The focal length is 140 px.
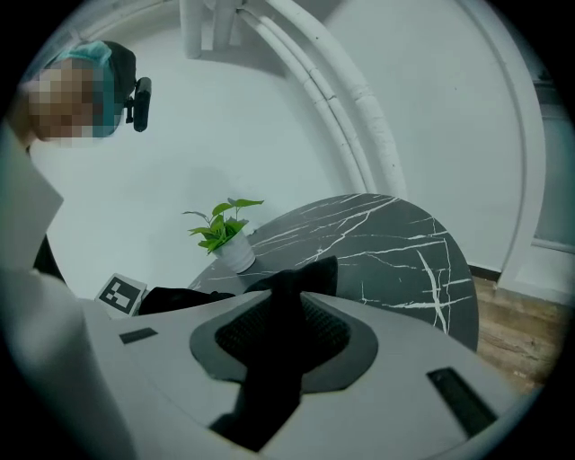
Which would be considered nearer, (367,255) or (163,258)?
(367,255)

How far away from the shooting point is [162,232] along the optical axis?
0.537 m

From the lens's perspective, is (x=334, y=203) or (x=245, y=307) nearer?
(x=245, y=307)

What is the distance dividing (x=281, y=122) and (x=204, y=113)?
0.454 metres

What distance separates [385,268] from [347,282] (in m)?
0.056

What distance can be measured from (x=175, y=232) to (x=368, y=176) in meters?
0.962

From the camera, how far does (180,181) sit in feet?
1.822

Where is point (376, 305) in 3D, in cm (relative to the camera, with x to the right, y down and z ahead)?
(9.9, 8.6, 12.2)

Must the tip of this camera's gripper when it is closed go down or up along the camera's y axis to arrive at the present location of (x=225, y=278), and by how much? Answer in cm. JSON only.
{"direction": "down", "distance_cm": 10.2}

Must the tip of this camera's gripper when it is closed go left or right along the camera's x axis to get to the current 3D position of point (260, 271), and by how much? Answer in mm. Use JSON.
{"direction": "left", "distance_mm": 60}

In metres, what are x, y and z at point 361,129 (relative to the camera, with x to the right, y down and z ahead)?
(0.292, -0.384, 0.428)

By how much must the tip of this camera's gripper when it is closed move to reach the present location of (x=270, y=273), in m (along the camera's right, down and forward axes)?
(-0.029, 0.049, 0.182)

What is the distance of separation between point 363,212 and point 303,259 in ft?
0.610

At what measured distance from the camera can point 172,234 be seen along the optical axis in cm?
56.1

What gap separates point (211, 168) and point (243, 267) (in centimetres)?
55.5

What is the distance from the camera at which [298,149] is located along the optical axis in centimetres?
77.8

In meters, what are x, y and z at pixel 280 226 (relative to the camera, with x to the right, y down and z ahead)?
(-0.026, -0.002, 0.536)

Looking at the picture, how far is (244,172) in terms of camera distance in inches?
26.78

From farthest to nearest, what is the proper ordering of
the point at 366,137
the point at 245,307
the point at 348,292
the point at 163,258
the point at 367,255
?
1. the point at 163,258
2. the point at 366,137
3. the point at 367,255
4. the point at 348,292
5. the point at 245,307

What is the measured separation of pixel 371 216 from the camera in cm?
27.1

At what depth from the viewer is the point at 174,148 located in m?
0.516

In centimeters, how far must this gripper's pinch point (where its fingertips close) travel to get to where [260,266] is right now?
24.6

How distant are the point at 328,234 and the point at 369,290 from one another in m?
0.178

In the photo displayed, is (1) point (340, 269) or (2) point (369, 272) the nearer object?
(2) point (369, 272)

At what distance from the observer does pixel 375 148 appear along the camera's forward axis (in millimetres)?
425

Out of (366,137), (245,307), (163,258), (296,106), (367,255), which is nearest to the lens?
(245,307)

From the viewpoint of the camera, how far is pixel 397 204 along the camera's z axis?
252 mm
